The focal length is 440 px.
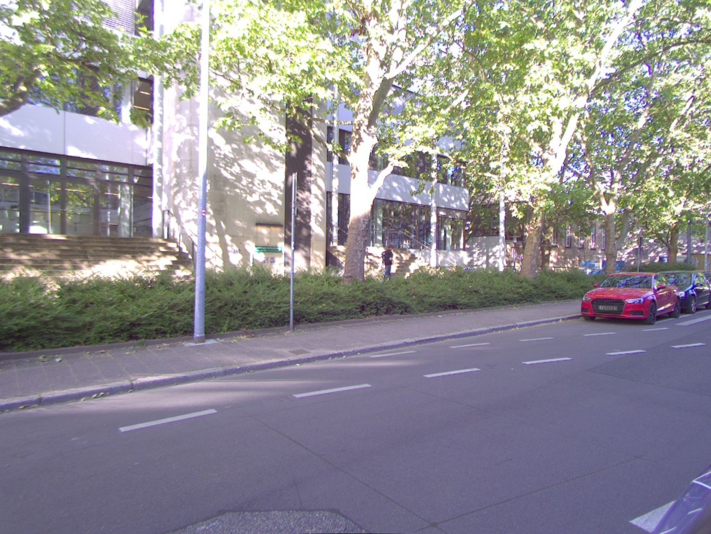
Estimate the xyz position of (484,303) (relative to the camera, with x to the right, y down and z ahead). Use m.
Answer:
(4.11, 1.13, 14.16)

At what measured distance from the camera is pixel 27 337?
665cm

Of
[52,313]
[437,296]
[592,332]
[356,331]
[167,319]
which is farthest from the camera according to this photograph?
[437,296]

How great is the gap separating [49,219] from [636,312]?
20.7m

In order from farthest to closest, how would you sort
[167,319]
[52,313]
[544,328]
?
[544,328]
[167,319]
[52,313]

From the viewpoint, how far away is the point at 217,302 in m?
9.09

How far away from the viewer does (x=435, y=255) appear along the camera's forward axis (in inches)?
1035

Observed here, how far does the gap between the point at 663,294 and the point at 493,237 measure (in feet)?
102

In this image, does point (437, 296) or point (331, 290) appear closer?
point (331, 290)

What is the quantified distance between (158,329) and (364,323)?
4511 millimetres

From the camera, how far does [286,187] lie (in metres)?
18.6

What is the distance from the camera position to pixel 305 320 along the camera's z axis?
9.76m

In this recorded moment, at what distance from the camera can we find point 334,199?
70.3ft

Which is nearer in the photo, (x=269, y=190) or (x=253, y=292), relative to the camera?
(x=253, y=292)

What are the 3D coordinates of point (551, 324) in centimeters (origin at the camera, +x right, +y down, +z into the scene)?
(529, 148, 1198)

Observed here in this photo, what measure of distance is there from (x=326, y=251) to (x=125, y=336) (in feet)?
46.2

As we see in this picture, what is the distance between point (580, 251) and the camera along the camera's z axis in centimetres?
5355

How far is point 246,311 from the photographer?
30.1ft

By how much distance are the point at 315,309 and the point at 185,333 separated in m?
2.90

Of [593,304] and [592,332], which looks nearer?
[592,332]

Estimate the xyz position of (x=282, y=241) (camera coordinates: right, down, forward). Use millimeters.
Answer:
(-3048, -1033, 18462)

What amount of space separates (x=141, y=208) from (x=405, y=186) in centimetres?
1654

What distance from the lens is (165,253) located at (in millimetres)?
15121
